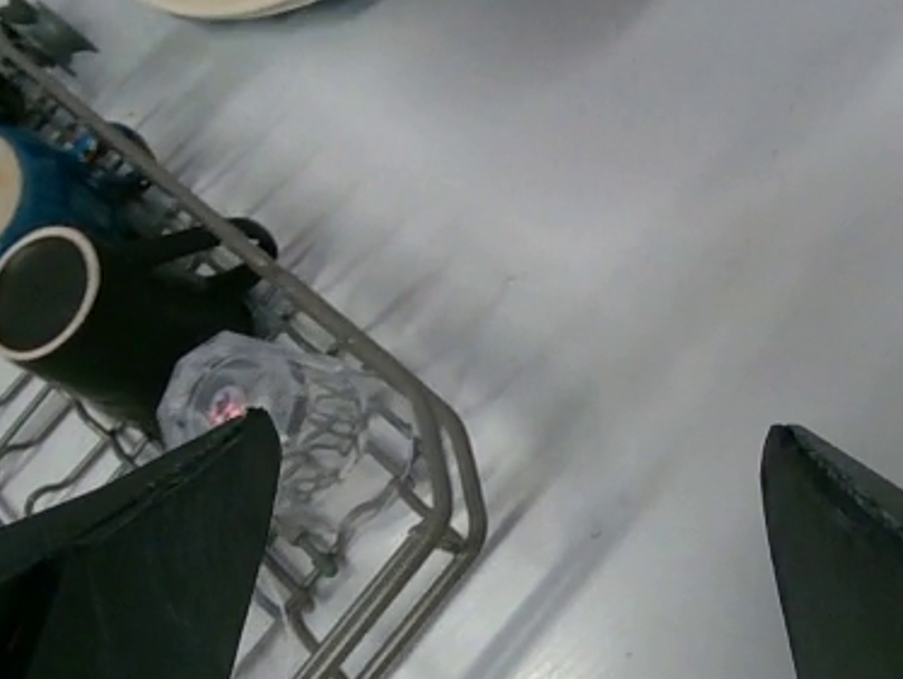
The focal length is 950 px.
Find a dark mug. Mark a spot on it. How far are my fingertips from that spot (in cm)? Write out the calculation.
Where the fingertips would meet: pixel (516, 443), depth ~ 14.9 cm
Dark mug: pixel (92, 312), depth ~ 31.7 cm
Ahead = object depth - fingertip depth = 31.7 - 14.9 = 16.8 cm
Right of the fingertips ~ -15.0 cm
Down from the fingertips ~ -2.4 cm
Straight-line distance = sqrt(ahead**2 + right**2 + down**2) = sqrt(16.8**2 + (-15.0)**2 + (-2.4)**2) = 22.6 cm
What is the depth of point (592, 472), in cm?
34.7
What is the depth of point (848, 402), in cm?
33.3
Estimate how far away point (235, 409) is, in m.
0.299
